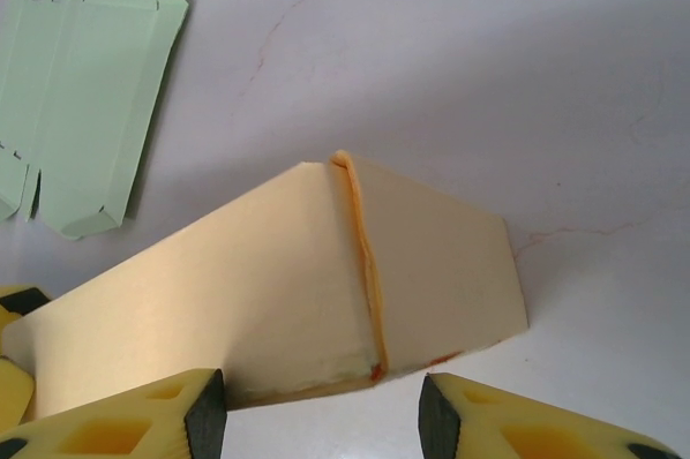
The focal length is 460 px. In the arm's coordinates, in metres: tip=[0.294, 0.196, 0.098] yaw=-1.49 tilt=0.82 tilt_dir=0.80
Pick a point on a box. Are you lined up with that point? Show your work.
Box: at (240, 290)
Where the gripper would land if it went straight down: (325, 393)
Gap right in the image ≈ -0.012 m
Gap up in the image ≈ 0.021 m
Image right, in the arm's axes = (cos(yaw), sin(yaw)) = (cos(-1.49), sin(-1.49)) = (0.081, -0.997)
Image up, in the arm's axes = (-sin(yaw), cos(yaw)) = (0.997, 0.081)
Move = gap right × image right + gap up × image up = -0.012 × (0.081, -0.997) + 0.021 × (0.997, 0.081) = (0.020, 0.014) m
Target = tip + move = (0.294, 0.196) + (0.020, 0.014) = (0.314, 0.210) m
Distance to move = √(0.020² + 0.014²) = 0.024 m
Lined up (within 0.02 m)? 0.024 ≥ 0.02, so no
